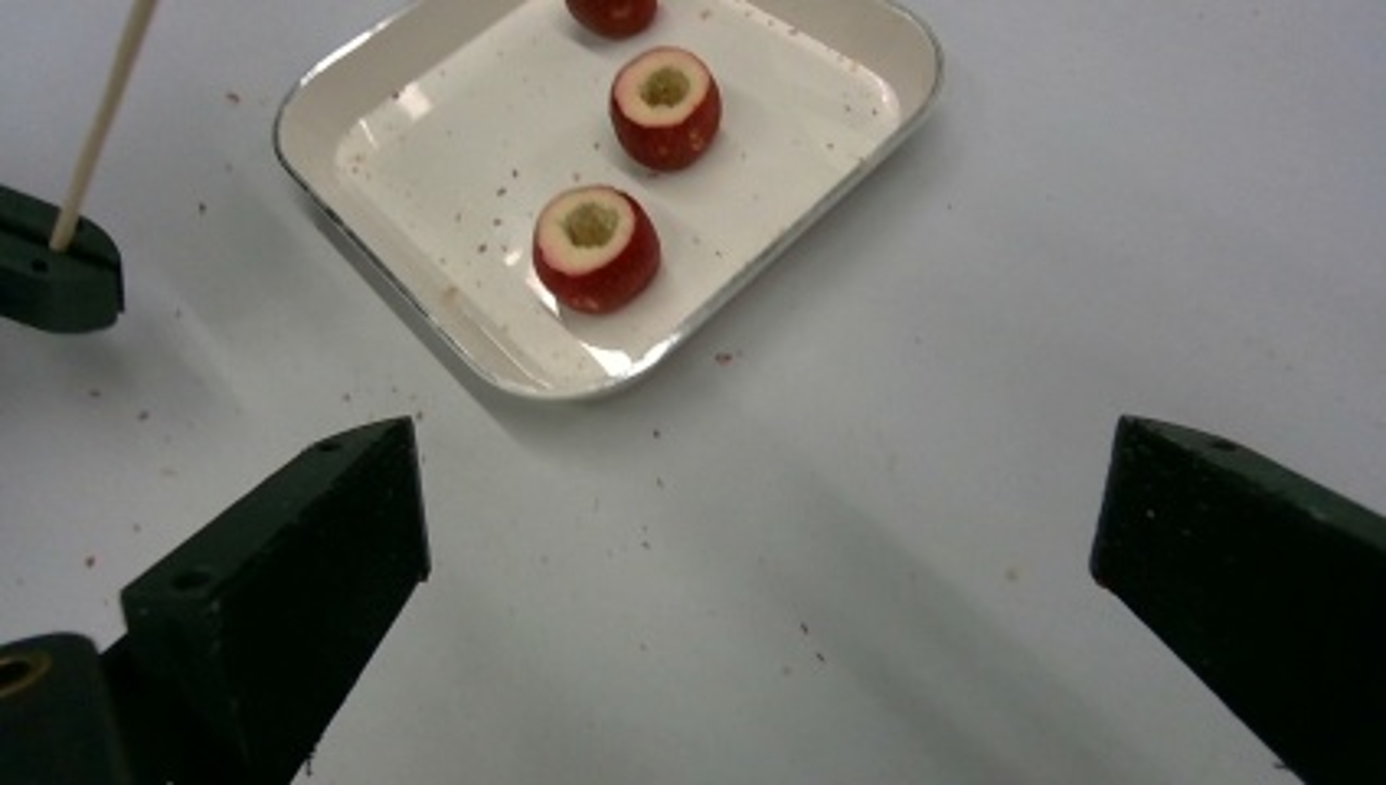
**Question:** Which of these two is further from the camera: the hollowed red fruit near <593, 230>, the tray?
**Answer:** The tray.

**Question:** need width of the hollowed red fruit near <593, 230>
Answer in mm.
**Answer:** 29 mm.

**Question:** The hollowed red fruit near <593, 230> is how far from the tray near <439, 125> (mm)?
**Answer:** 82 mm.

